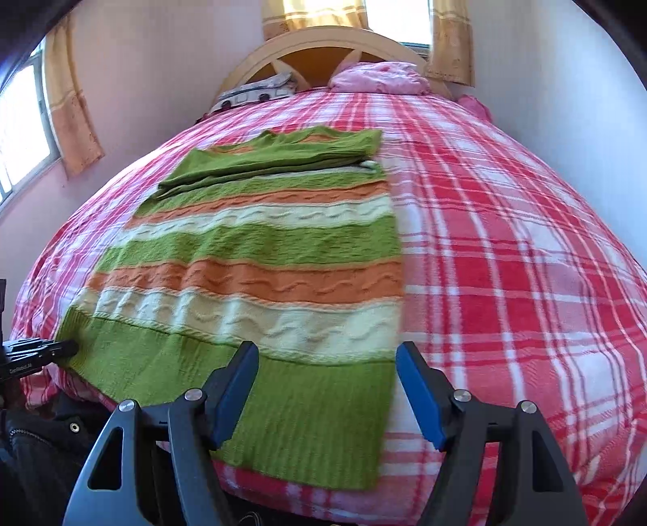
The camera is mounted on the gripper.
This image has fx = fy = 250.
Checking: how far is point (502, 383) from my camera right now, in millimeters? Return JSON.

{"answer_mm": 120}

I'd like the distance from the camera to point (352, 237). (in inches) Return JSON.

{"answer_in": 8.2}

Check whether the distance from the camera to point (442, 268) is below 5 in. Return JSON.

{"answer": false}

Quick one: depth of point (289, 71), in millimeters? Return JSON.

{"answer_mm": 1339}

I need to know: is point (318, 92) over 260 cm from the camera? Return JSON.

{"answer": false}

